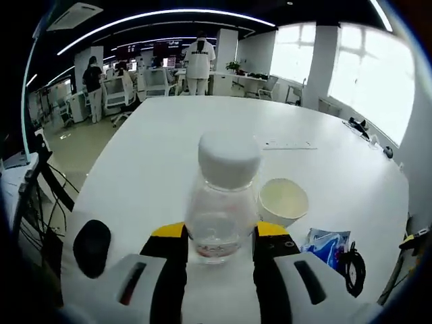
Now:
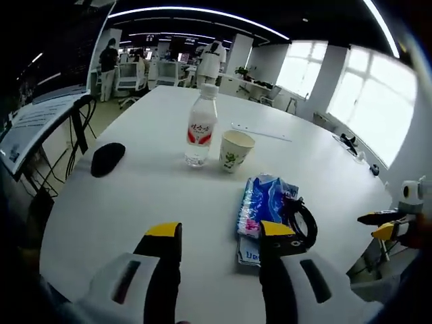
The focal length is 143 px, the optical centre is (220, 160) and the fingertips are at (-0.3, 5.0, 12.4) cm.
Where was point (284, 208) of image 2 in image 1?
[338, 264]
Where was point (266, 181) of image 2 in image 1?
[322, 245]
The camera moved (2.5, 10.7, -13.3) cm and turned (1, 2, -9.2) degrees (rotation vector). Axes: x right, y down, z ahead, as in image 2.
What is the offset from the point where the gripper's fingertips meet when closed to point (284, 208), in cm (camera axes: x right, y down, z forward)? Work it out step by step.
Match in image 1: (338, 264)
Lens distortion: too large to triangulate
Depth ≈ 25.3 cm
Right of the camera ≈ 12.7 cm
Down from the camera ≈ 9.5 cm
Offset = (right, down, depth) − fingertips = (12.7, 9.5, 25.3) − (-0.3, 5.0, 12.4) = (13.0, 4.5, 12.9) cm
Between the fingers? no
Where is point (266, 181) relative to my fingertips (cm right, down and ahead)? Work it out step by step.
Match in image 1: (322, 245)
Lens distortion: too large to triangulate
Depth ≈ 27.8 cm
Right of the camera ≈ 9.3 cm
Down from the camera ≈ 4.3 cm
Offset = (right, down, depth) − fingertips = (9.3, 4.3, 27.8) − (-0.3, 5.0, 12.4) = (9.6, -0.7, 15.4) cm
Between the fingers? no
